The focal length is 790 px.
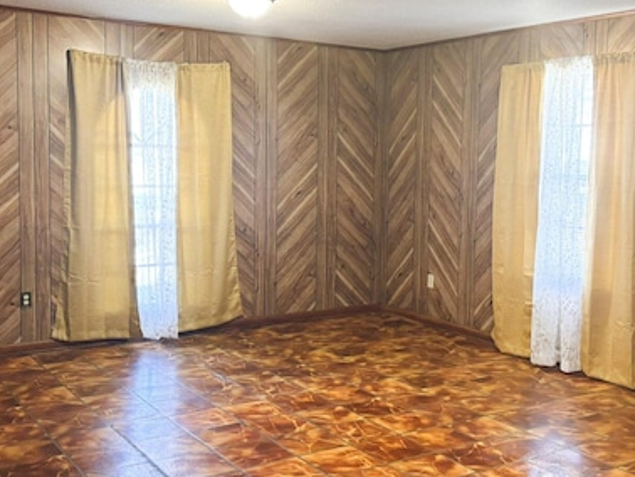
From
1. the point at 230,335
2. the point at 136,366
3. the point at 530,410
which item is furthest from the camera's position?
the point at 230,335

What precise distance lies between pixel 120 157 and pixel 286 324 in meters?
2.01

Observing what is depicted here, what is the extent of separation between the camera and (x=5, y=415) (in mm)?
4535

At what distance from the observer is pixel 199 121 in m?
6.44

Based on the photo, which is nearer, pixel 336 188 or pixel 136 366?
pixel 136 366

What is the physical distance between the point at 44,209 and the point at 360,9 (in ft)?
8.87

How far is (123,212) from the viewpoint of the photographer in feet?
20.2

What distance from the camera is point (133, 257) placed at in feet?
20.6

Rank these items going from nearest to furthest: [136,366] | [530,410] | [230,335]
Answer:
[530,410], [136,366], [230,335]

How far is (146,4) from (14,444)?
2.92 meters

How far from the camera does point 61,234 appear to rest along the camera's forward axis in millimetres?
6024

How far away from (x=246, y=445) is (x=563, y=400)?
6.58 ft

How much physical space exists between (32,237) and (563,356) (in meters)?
3.89

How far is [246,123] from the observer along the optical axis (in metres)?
6.72

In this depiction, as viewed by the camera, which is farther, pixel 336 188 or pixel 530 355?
pixel 336 188

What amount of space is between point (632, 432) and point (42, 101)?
4.54 meters

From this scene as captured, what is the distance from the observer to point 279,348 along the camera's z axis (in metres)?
6.12

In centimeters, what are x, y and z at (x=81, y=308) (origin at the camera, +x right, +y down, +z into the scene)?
(-174, 52, 606)

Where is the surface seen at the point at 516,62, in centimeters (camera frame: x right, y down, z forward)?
(151, -134, 592)

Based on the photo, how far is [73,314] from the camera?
6.04 metres

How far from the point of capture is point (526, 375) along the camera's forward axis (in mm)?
5353

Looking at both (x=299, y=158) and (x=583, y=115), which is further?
(x=299, y=158)

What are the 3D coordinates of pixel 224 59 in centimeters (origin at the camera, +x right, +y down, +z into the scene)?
(-76, -147, 657)
